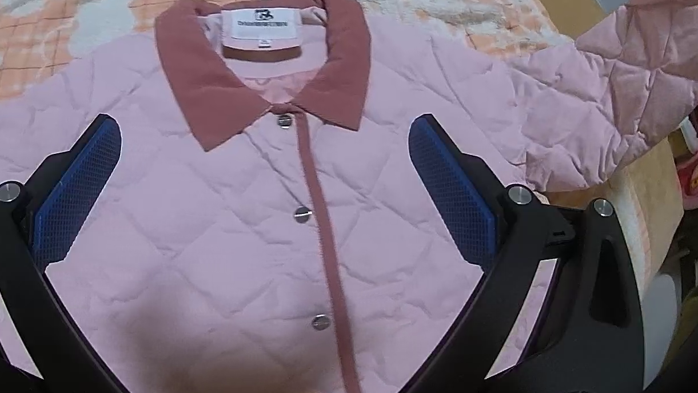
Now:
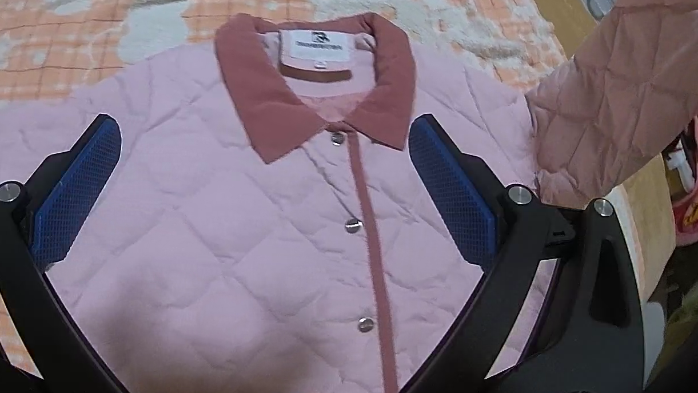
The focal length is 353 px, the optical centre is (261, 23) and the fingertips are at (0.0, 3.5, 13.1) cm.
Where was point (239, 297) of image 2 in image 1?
[183, 291]
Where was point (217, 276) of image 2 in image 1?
[159, 269]
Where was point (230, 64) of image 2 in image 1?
[168, 50]
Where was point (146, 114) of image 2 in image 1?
[86, 107]
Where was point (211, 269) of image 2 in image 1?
[153, 262]
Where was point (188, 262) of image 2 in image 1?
[129, 255]
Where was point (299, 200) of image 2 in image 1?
[242, 189]
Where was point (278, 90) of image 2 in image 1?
[217, 73]
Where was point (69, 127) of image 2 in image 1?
[17, 125]
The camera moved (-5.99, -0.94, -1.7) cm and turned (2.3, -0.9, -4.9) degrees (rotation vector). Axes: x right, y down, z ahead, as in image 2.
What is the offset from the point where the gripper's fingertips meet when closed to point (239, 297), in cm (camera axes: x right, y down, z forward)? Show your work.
Same point in image 1: (183, 291)
Lens distortion: too large to triangulate
Depth by eye: about 22.2 cm
Right of the camera: about -1.8 cm
Down from the camera: about 22.2 cm
From the fingertips = (right, down, depth) - fingertips = (-1.8, 22.2, 22.2) - (0.0, 3.5, 13.1) = (-1.8, 18.7, 9.1) cm
Between the fingers? no
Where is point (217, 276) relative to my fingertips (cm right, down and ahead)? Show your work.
Same point in image 1: (159, 269)
Lens distortion: too large to triangulate
Depth by eye: about 23.3 cm
Right of the camera: about -3.6 cm
Down from the camera: about 20.8 cm
From the fingertips = (right, down, depth) - fingertips = (-3.6, 20.8, 23.3) - (0.0, 3.5, 13.1) = (-3.6, 17.3, 10.2) cm
Between the fingers? no
